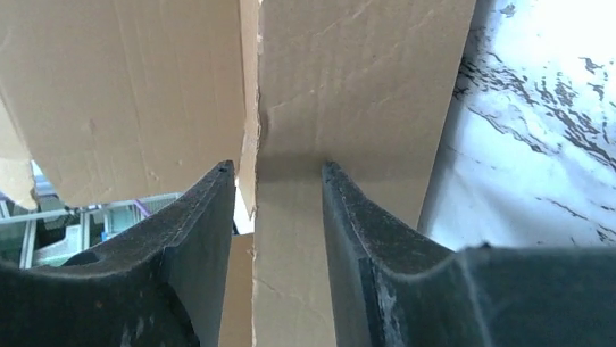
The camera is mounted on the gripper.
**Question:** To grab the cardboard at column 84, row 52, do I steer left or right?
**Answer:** left

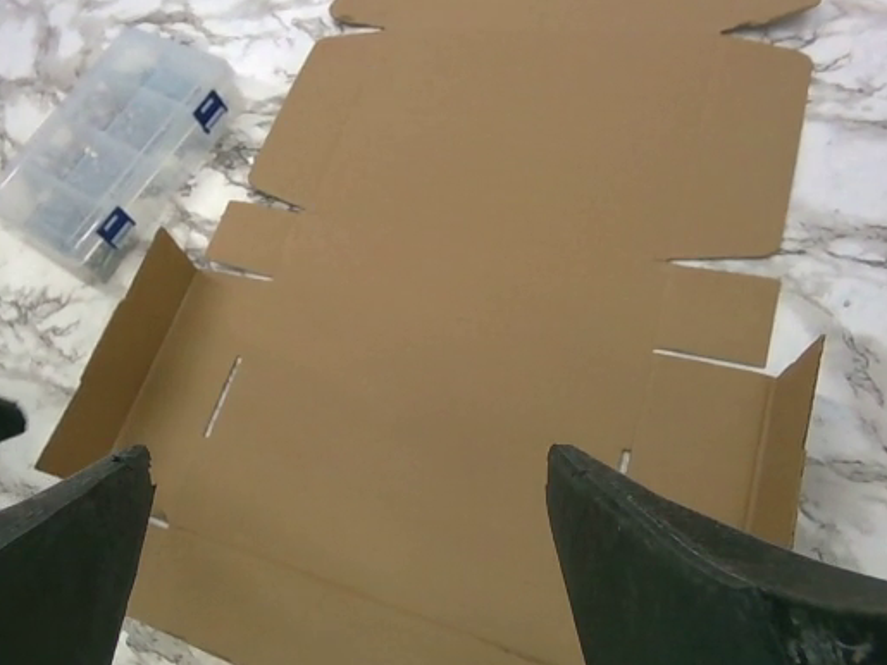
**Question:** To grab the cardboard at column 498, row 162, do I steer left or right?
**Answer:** right

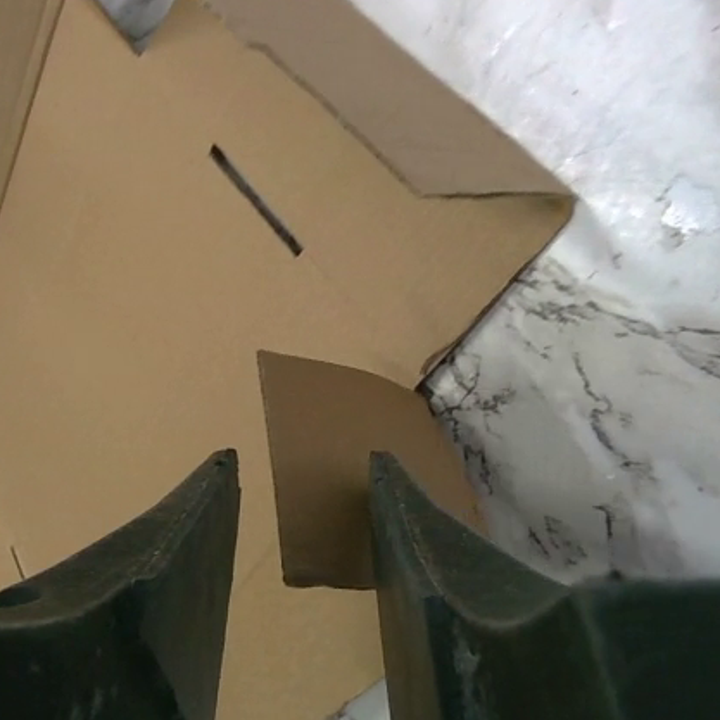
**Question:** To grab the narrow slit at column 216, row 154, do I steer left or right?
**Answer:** left

